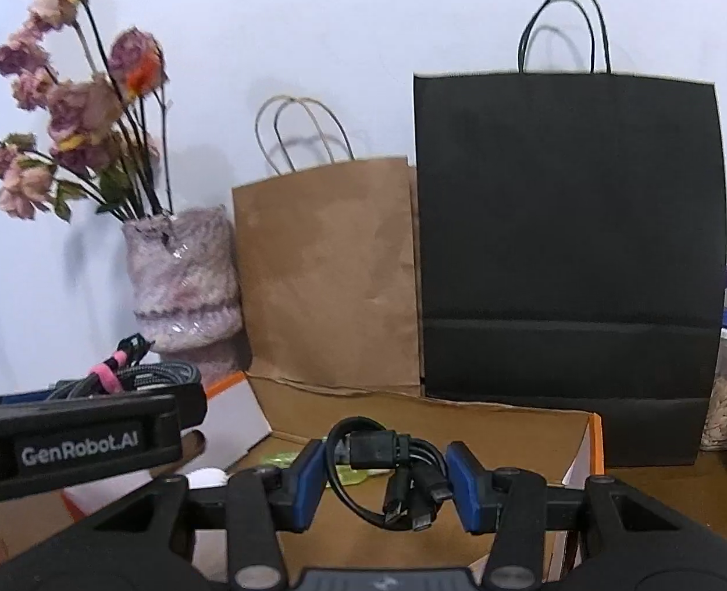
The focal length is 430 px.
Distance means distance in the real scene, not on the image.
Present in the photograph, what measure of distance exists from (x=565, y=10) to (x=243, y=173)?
41.0cm

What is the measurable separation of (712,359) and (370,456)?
30.8cm

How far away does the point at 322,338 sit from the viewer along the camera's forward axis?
428mm

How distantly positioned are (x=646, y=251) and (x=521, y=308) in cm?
11.1

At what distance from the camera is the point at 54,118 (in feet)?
1.014

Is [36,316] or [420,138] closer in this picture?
[420,138]

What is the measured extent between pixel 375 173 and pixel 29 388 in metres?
1.011

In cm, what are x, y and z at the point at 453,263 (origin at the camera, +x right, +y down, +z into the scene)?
(7.0, -2.6, 33.2)

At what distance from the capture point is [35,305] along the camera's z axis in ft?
2.418

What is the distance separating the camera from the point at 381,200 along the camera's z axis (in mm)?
398

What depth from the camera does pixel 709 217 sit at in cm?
24.8

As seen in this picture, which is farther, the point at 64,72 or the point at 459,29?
the point at 64,72

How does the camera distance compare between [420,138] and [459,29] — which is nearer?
[420,138]

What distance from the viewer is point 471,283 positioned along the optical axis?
33.0 cm

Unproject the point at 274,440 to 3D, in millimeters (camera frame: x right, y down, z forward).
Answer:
(-91, 144, 413)

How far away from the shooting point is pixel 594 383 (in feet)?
1.004

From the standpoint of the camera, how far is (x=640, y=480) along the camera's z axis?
280mm

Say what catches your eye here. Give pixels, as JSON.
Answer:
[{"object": "braided cable", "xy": [153, 373]}]
